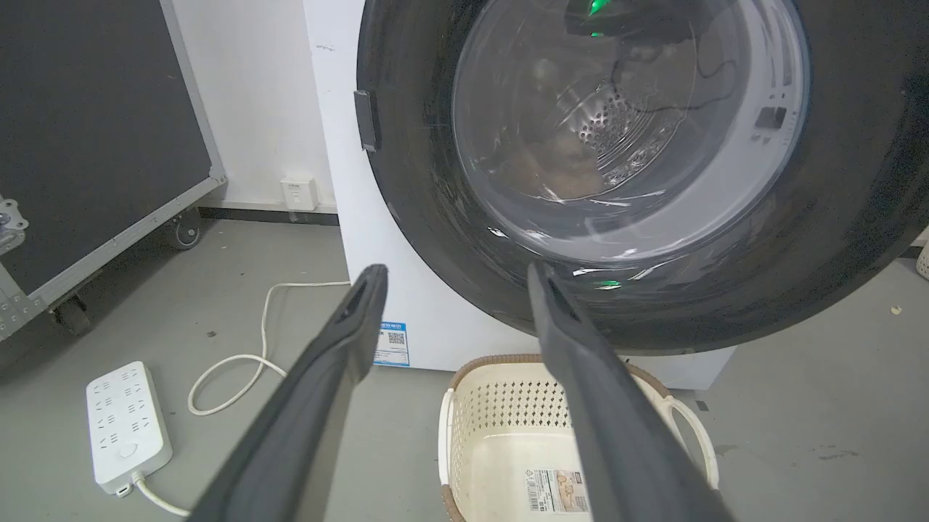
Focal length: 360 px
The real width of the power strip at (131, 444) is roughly 4.5 in.
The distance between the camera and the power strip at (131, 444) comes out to 20.6 in.
